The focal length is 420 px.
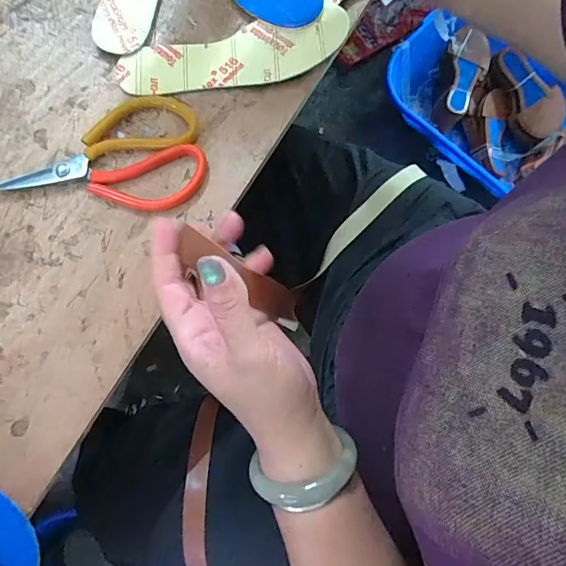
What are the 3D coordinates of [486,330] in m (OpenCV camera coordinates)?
(0.101, 0.022, 0.215)

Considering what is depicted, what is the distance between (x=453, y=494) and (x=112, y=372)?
10.34 inches

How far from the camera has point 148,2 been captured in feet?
1.27

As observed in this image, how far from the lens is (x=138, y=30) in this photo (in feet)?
1.26

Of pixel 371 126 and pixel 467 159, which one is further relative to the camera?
pixel 371 126

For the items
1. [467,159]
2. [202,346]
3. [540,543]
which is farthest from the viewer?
[467,159]

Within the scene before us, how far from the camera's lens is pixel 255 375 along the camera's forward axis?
23.2 centimetres

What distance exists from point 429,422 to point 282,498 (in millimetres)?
105

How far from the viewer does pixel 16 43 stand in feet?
1.26

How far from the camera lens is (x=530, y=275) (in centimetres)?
20.6

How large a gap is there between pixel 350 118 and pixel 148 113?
0.91 m

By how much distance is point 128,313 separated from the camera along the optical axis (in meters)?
0.35

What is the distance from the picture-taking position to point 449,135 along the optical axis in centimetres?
106.3

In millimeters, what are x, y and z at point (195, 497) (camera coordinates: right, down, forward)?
(-95, 229, 473)

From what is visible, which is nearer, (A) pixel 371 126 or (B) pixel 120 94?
(B) pixel 120 94

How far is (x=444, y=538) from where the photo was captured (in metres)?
0.20

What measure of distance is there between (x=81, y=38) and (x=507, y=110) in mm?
1009

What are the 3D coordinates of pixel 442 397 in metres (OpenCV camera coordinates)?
(0.078, 0.056, 0.216)

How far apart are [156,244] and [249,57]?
23.2 cm

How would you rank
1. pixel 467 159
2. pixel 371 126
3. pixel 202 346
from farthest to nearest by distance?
1. pixel 371 126
2. pixel 467 159
3. pixel 202 346

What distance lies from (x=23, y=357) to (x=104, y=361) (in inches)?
2.65

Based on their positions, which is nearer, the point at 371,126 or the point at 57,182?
the point at 57,182

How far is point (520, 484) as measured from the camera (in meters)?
0.18
